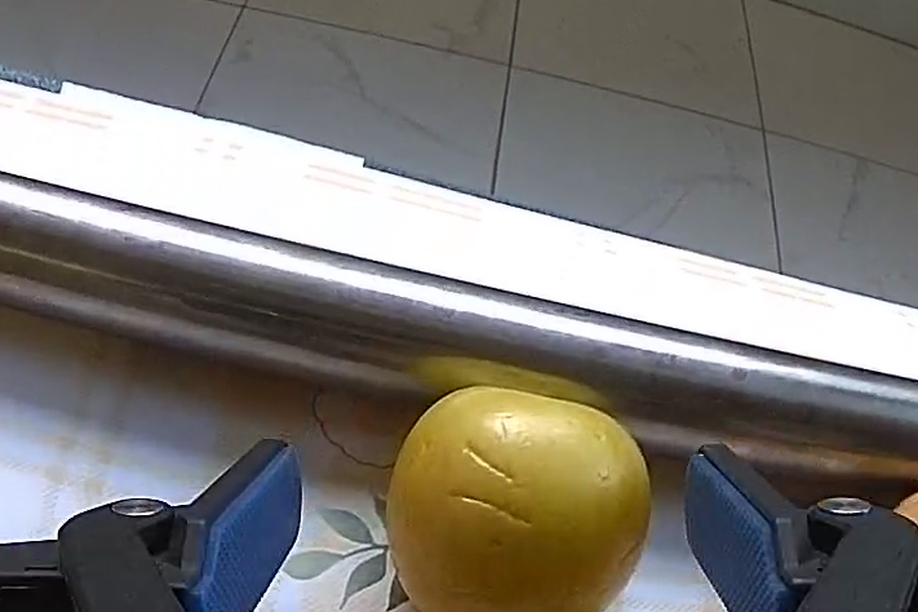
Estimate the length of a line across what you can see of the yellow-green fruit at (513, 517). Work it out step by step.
Physical size ≈ 4.3 cm
Opposite edges: (388, 489), (641, 547)
Size in the image = √((641 − 388)² + (547 − 489)²) = 260 px
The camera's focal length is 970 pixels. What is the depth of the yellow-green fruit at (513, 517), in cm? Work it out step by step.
Distance = focal length × physical size ÷ size in the image = 970 × 4.3 ÷ 260 = 16.0 cm
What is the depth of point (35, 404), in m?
0.178
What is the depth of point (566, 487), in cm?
14.9
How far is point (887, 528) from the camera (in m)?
0.096
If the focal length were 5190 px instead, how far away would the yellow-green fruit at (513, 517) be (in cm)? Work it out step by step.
Distance = focal length × physical size ÷ size in the image = 5190 × 4.3 ÷ 260 = 85.8 cm
